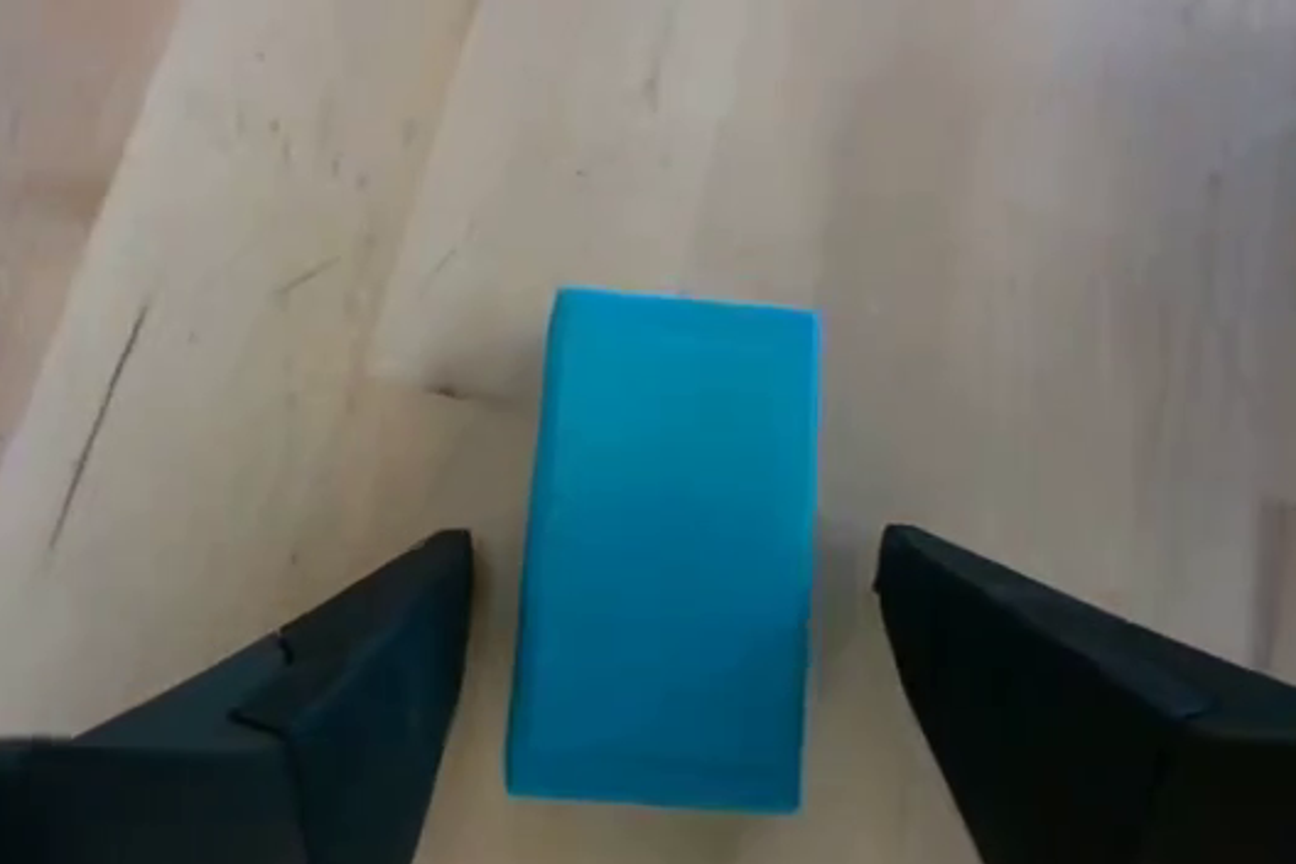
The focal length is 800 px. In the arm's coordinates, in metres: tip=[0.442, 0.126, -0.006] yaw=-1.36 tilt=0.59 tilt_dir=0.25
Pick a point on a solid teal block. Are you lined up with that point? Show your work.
Solid teal block: at (666, 546)
Spot straight below the gripper: (693, 570)
Gap right in the image ≈ -0.005 m
Gap up in the image ≈ 0.002 m
Image right, in the arm's axes = (cos(yaw), sin(yaw)) = (cos(-1.36), sin(-1.36)) = (0.209, -0.978)
Image up, in the arm's axes = (-sin(yaw), cos(yaw)) = (0.978, 0.209)
Move = gap right × image right + gap up × image up = -0.005 × (0.209, -0.978) + 0.002 × (0.978, 0.209) = (0.001, 0.005) m
Goal = tip + move = (0.442, 0.126) + (0.001, 0.005) = (0.443, 0.131) m
Length of the move = √(0.001² + 0.005²) = 0.005 m
Lined up (within 0.02 m)? 0.005 < 0.02, so yes
